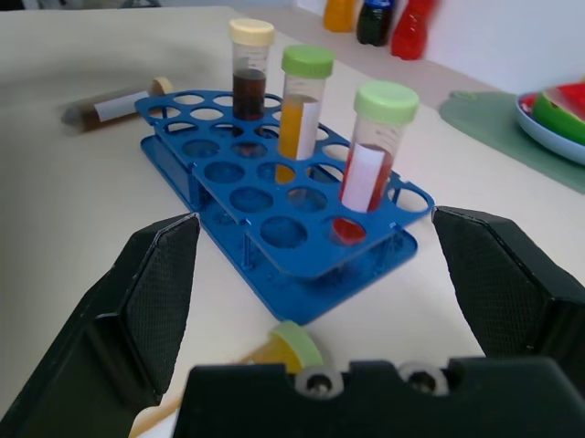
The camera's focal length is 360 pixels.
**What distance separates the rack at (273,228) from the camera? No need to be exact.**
The estimated depth of the rack at (273,228) from the camera is 22 cm.

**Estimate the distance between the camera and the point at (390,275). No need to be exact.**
The camera sees the point at (390,275) at a depth of 26 cm.

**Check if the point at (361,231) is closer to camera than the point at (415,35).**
yes

